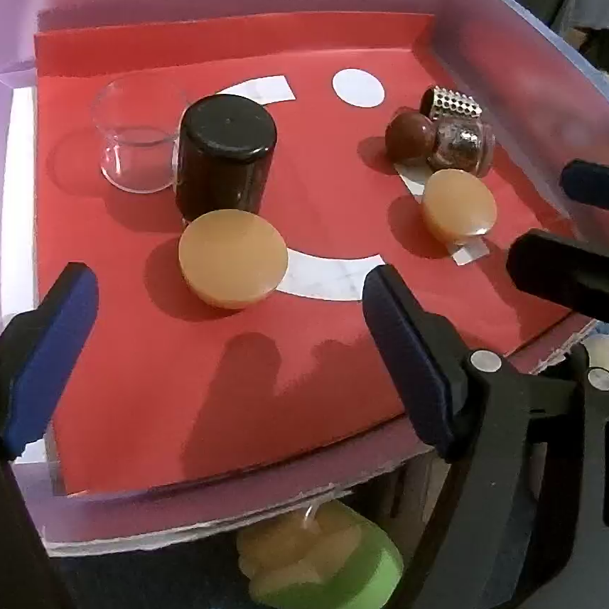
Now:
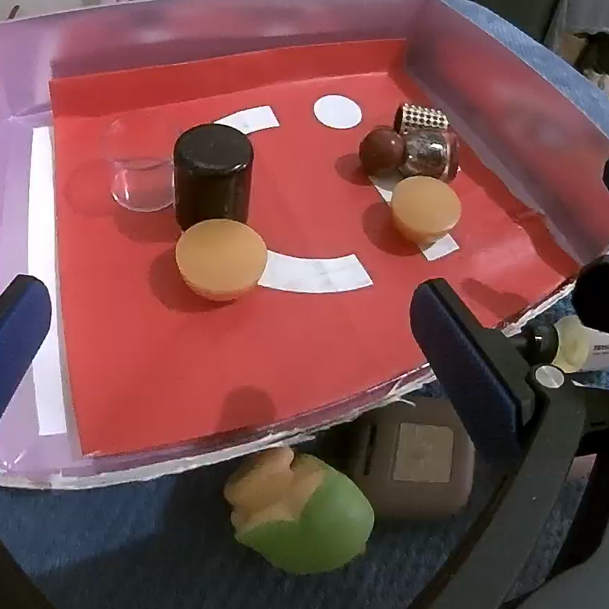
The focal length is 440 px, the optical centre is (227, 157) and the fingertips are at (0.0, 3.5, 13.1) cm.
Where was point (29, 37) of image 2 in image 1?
out of view
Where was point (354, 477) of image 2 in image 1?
[386, 526]
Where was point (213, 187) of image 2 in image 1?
[227, 171]
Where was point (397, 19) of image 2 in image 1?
out of view
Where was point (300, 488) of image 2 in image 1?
[330, 546]
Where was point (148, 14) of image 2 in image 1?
out of view
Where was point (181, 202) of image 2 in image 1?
[186, 185]
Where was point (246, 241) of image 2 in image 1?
[263, 238]
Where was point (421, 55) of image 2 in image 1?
[448, 35]
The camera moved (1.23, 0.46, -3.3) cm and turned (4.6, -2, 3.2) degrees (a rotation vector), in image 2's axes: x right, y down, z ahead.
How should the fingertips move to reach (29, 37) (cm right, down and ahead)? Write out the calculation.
In image 1: out of view, so can't triangulate
Estimated depth ≈ 23.6 cm
Right of the camera ≈ -11.8 cm
Down from the camera ≈ -7.1 cm
Offset = (right, down, depth) - fingertips = (-11.8, -7.1, 23.6) - (0.0, 3.5, 13.1) = (-11.8, -10.6, 10.5) cm
Would the fingertips close on that exact spot? no
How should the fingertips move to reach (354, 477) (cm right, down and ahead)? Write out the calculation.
In image 1: (386, 526)
Lens distortion: too large to triangulate
Estimated depth ≈ 11.3 cm
Right of the camera ≈ 4.2 cm
Down from the camera ≈ 10.6 cm
Offset = (right, down, depth) - fingertips = (4.2, 10.6, 11.3) - (0.0, 3.5, 13.1) = (4.2, 7.1, -1.8) cm
Would the fingertips close on that exact spot? no
